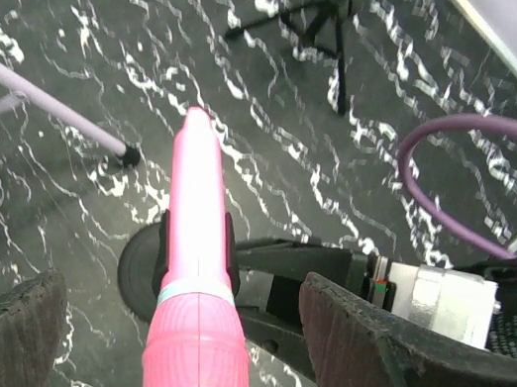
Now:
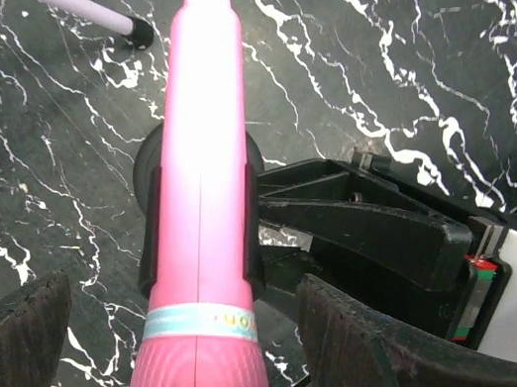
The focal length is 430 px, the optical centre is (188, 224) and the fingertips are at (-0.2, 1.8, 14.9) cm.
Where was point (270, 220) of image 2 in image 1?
[240, 264]
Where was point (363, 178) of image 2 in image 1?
[303, 244]
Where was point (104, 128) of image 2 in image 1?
[92, 225]
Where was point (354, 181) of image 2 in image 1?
[297, 245]
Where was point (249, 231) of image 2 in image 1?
[229, 250]
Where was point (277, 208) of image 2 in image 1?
[244, 255]
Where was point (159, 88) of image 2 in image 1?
[141, 197]
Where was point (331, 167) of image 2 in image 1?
[281, 241]
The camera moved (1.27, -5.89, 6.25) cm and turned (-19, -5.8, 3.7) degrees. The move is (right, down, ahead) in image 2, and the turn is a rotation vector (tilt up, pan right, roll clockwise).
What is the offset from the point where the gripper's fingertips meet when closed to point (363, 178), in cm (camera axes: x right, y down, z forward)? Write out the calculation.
Same point in image 1: (303, 244)
Lens distortion: small
Corrected for the turn = (303, 244) rotated by (19, 5.8, -3.7) degrees = (354, 86)
Disparity in y = 86 - 178 = -92 px
Pixels from centre = 86 - 224 = -138 px
Depth = (focal length · move down - pixels from centre · move ahead) / disparity = (430 · (-5.89) - (-138) · 6.25) / (-92) = (-2532.7 - (-862.5)) / (-92) = -1670.2 / (-92) = 18.2 cm
Right of the camera = (x - centre x) · depth / focal length = (363 - 188) · 18.2 / 430 = 7.4 cm
Down from the camera = (y - centre y) · depth / focal length = (178 - 224) · 18.2 / 430 = -1.9 cm
From the fingertips = (right, down, depth) - fingertips = (7.4, -1.9, 18.2) - (-0.2, 1.8, 14.9) = (7.6, -3.7, 3.3) cm
Between the fingers? no
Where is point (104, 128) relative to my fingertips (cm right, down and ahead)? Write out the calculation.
Same point in image 1: (92, 225)
Lens distortion: small
Corrected for the turn = (92, 225) rotated by (19, 5.8, -3.7) degrees = (129, 84)
Disparity in y = 84 - 128 = -44 px
Pixels from centre = 84 - 224 = -140 px
Depth = (focal length · move down - pixels from centre · move ahead) / disparity = (430 · (-5.89) - (-140) · 6.25) / (-44) = (-2532.7 - (-875)) / (-44) = -1657.7 / (-44) = 37.7 cm
Right of the camera = (x - centre x) · depth / focal length = (104 - 188) · 37.7 / 430 = -7.4 cm
Down from the camera = (y - centre y) · depth / focal length = (128 - 224) · 37.7 / 430 = -8.4 cm
From the fingertips = (right, down, depth) - fingertips = (-7.4, -8.4, 37.7) - (-0.2, 1.8, 14.9) = (-7.2, -10.2, 22.8) cm
Between the fingers? no
